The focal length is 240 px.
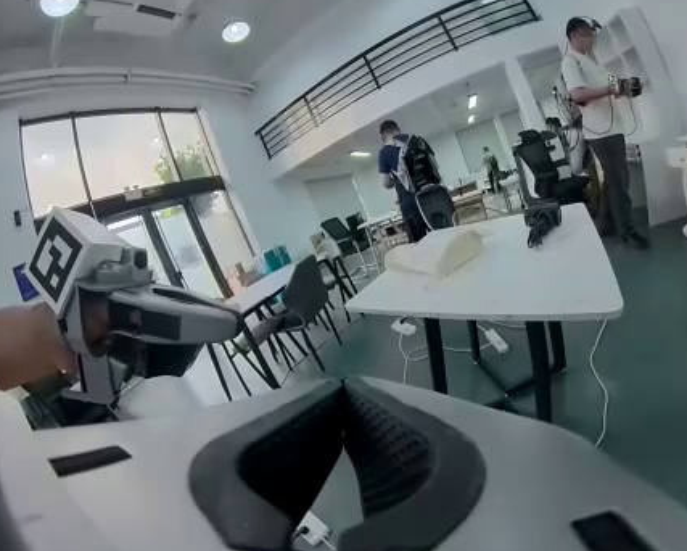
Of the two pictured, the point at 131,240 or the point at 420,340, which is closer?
the point at 420,340

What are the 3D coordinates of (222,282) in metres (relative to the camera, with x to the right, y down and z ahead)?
(-2.339, 0.162, 4.461)

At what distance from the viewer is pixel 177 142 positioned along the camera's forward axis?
4.020 metres

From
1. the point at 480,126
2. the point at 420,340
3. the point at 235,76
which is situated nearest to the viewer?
the point at 420,340

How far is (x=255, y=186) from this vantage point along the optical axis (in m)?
5.149

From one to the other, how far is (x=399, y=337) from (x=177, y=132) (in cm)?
561.6

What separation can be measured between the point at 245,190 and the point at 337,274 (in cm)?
381.7

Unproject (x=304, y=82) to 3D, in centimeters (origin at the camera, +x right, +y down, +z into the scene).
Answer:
(-85.2, -412.6, 431.3)

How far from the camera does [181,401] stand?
7.117 feet

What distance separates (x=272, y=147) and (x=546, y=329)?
618.0 cm

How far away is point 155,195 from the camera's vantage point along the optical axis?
11.571 ft

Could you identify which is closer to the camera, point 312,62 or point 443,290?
point 443,290

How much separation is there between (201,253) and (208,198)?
1.175 meters

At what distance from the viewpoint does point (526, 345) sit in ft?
3.822

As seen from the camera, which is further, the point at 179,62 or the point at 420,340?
the point at 179,62

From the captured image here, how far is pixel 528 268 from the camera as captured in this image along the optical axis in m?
0.517

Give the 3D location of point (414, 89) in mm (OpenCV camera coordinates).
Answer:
(1246, -3248, 3487)

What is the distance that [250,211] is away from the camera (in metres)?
4.970

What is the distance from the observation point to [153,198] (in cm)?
350.3

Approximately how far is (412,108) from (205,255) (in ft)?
16.318

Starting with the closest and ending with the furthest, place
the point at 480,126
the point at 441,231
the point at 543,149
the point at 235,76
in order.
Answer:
the point at 441,231, the point at 543,149, the point at 235,76, the point at 480,126

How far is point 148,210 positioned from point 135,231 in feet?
1.439

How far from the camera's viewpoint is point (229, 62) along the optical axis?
13.697 ft
